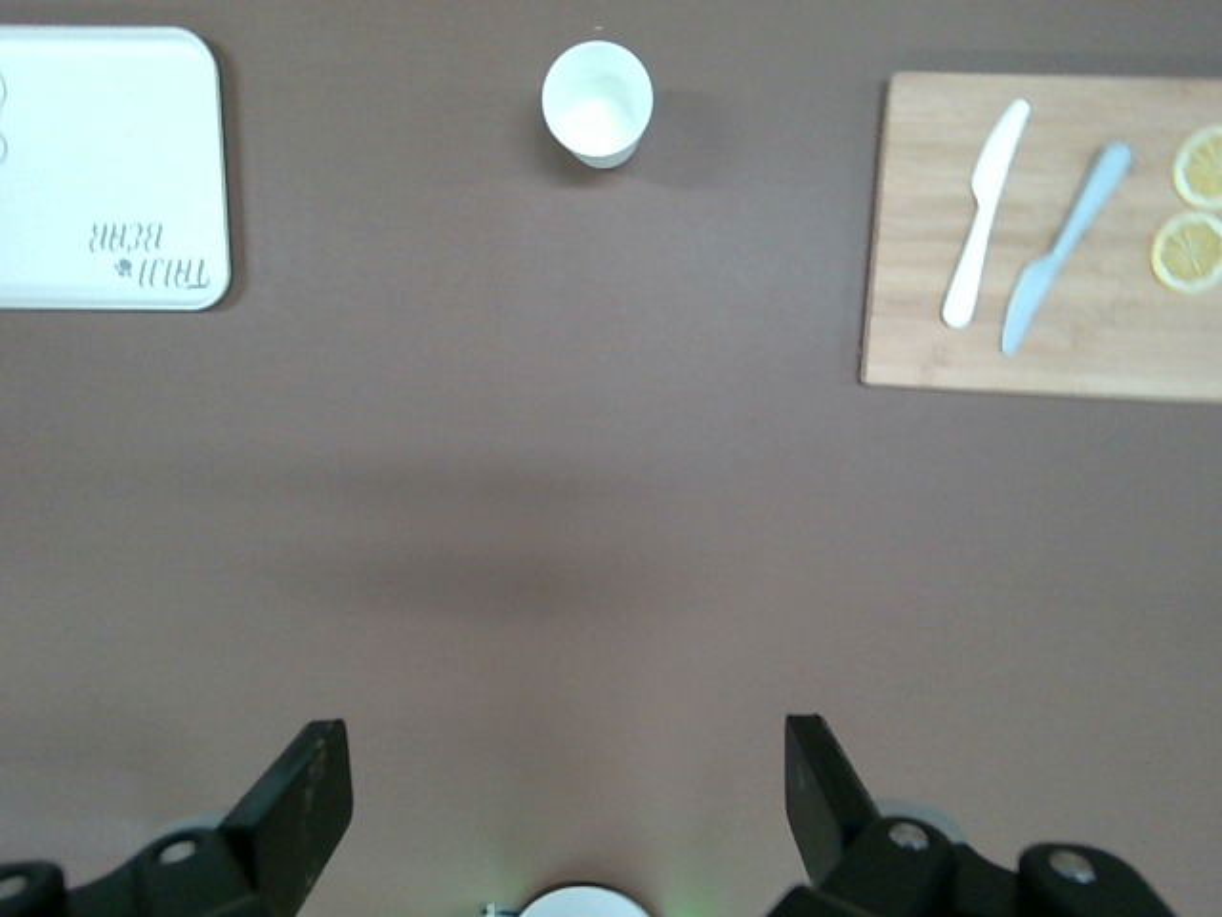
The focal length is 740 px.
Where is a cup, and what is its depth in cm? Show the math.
Position in the image: (596, 86)
Opposite edges: (571, 152), (623, 47)
Apparent span = sqrt((623 - 571)^2 + (152 - 47)^2) = 117 px
Physical span: about 8.2 cm
Distance from the camera = focal length * physical span / apparent span = 740 * 8.2 / 117 = 51.9 cm
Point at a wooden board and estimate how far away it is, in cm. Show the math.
Position in the image: (1114, 335)
Opposite edges: (1041, 393), (1049, 77)
Apparent span = sqrt((1049 - 1041)^2 + (393 - 77)^2) = 316 px
Physical span: about 24.2 cm
Distance from the camera = focal length * physical span / apparent span = 740 * 24.2 / 316 = 56.7 cm
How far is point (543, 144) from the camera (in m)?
0.59
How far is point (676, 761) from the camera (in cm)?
66.9
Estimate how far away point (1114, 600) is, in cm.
62.7
